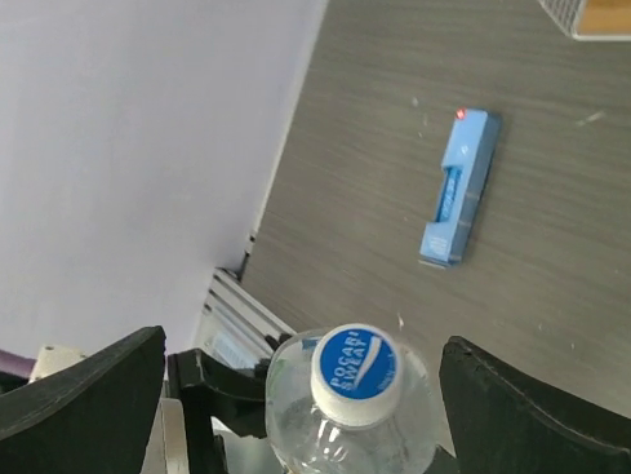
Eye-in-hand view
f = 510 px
Prompt: which is wider irl, the small blue box seen at 475,134 or the blue label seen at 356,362?
Response: small blue box

Prompt: Camera directions only: what left/right, up/down and forward/back move takes the bottle seen at 351,406 to the small blue box seen at 475,134? [centimeters]
Response: 15.9 right; 19.4 up; 35.6 forward

Prompt: right or left: where does the blue label have to go to get to the small blue box seen at 475,134?
Response: right

